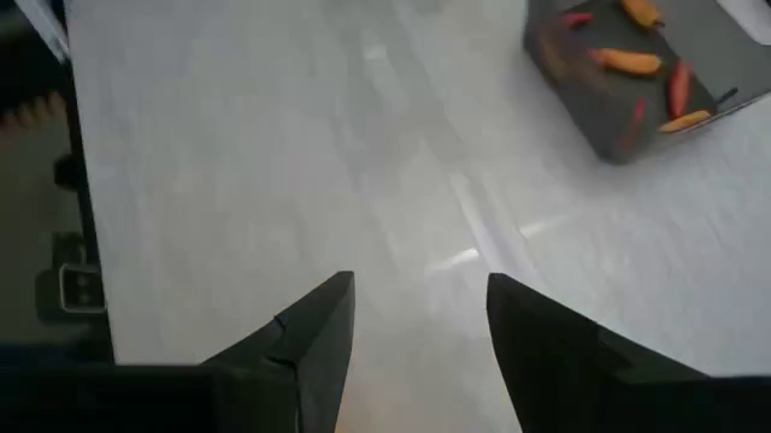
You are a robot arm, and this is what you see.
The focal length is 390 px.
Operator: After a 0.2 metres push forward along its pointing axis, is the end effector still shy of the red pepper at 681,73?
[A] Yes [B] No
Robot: A
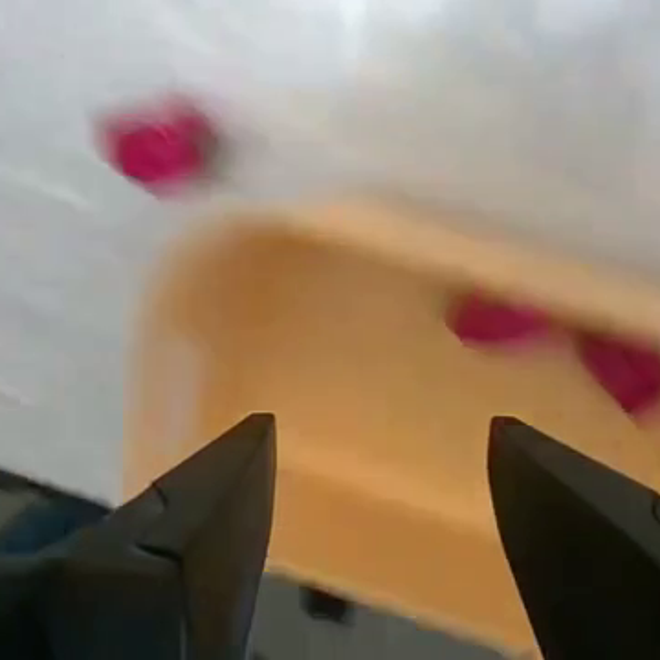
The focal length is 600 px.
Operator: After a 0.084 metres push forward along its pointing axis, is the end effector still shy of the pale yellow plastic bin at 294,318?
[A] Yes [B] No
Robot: A
